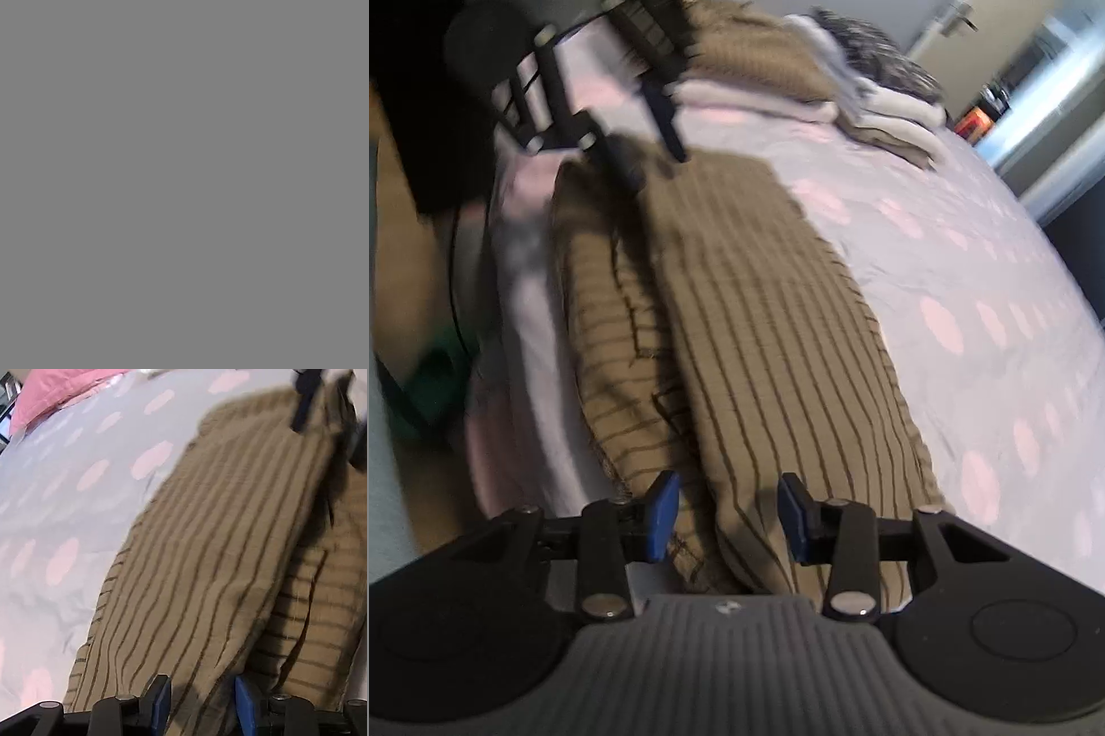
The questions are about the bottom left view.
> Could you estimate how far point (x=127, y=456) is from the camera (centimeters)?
45.1 cm
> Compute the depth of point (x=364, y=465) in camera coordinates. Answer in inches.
7.2 in
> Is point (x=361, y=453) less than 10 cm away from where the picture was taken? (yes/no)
no
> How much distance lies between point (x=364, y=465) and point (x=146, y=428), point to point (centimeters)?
35.7 cm
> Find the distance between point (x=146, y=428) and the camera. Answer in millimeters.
476 mm
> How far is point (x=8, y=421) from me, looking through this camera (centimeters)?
144.2 cm
